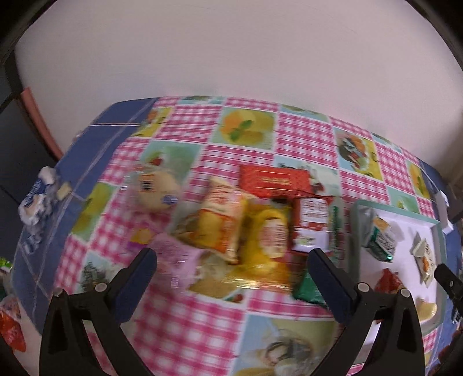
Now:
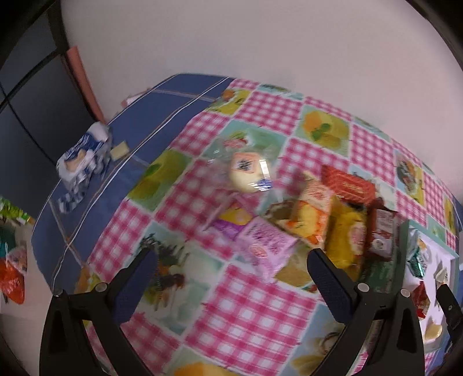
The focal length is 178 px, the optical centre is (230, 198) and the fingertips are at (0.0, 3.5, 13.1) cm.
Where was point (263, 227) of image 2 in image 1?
[164, 244]
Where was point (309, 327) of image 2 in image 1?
[243, 339]
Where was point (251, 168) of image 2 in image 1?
[153, 187]
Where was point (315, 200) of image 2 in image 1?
[218, 206]
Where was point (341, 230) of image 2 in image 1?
[252, 233]
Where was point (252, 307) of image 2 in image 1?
[176, 321]
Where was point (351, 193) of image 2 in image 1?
[273, 188]
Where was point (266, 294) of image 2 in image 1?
[186, 308]
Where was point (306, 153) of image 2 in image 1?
[222, 157]
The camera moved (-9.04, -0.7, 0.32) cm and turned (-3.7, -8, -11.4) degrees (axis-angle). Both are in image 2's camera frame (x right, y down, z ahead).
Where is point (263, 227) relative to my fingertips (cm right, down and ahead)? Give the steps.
Same point in image 1: (164, 244)
Lens distortion: too large to triangulate
Depth ≈ 19.1 cm
Right of the camera = (x − centre x) × depth ÷ focal length = (263 − 230) × 19.1 ÷ 178 = 3.5 cm
Down from the camera = (y − centre y) × depth ÷ focal length = (227 − 198) × 19.1 ÷ 178 = 3.1 cm
Offset = (right, down, depth) − fingertips = (3.5, 3.1, 19.1) − (0.0, 3.5, 13.1) = (3.5, -0.4, 6.0) cm
Between the fingers? no
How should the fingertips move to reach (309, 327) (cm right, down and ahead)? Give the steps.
Same point in image 1: (243, 339)
Lens distortion: too large to triangulate
Depth ≈ 16.0 cm
Right of the camera ≈ 9.6 cm
Down from the camera ≈ 15.8 cm
Offset = (right, down, depth) − fingertips = (9.6, 15.8, 16.0) − (0.0, 3.5, 13.1) = (9.6, 12.3, 2.9) cm
Between the fingers? no
